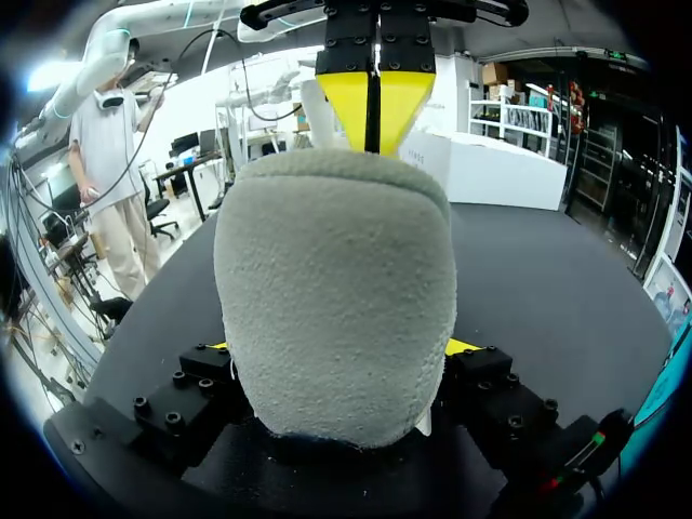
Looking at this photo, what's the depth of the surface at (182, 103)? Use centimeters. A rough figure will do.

291 cm or so.

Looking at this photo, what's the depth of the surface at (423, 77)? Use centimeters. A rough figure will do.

6 cm or so.

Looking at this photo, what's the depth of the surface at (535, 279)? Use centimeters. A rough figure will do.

17 cm or so.

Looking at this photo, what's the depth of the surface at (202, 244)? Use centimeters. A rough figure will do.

26 cm or so.

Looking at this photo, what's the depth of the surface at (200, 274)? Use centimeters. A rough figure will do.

21 cm or so.

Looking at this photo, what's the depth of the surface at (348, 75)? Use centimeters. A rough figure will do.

7 cm or so.

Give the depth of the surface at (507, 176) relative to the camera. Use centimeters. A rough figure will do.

I'd say 30 cm.

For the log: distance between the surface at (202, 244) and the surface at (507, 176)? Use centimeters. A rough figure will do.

approx 48 cm

